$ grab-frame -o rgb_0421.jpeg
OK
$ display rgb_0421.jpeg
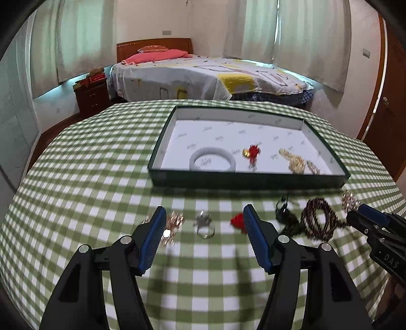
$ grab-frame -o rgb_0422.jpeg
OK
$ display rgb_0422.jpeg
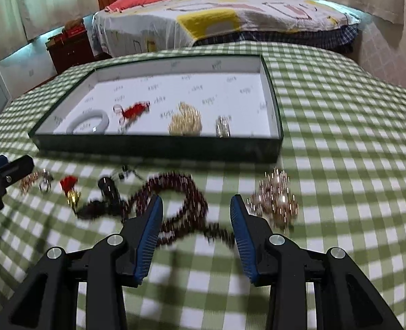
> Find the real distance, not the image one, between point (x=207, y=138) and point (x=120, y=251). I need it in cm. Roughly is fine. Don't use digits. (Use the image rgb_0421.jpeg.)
twenty-five centimetres
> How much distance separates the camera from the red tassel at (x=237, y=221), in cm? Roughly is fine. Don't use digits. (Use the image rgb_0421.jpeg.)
sixteen centimetres
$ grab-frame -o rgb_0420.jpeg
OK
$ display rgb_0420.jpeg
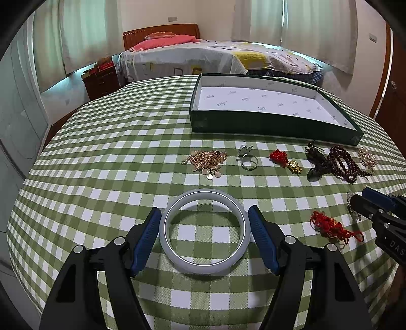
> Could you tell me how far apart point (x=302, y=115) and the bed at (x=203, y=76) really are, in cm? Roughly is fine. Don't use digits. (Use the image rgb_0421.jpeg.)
forty-three centimetres
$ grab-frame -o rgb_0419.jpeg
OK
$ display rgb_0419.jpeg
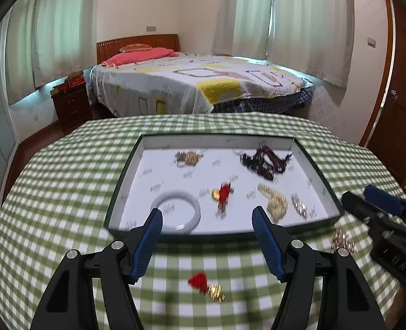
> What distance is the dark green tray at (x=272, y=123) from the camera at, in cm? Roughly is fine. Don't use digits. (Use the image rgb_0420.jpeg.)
nineteen centimetres
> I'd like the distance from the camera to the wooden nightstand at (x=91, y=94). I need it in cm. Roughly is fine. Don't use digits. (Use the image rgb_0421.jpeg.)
one hundred thirty-nine centimetres
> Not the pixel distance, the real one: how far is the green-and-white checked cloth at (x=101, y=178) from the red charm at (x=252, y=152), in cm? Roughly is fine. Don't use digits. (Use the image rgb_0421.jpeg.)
twenty-five centimetres
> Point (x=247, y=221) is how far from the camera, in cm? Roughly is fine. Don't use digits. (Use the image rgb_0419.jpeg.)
twenty-two centimetres
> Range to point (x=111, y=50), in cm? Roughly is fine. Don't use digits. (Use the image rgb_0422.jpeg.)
one hundred thirty-seven centimetres
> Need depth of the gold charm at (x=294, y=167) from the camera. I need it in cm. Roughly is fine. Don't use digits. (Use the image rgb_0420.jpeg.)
sixteen centimetres
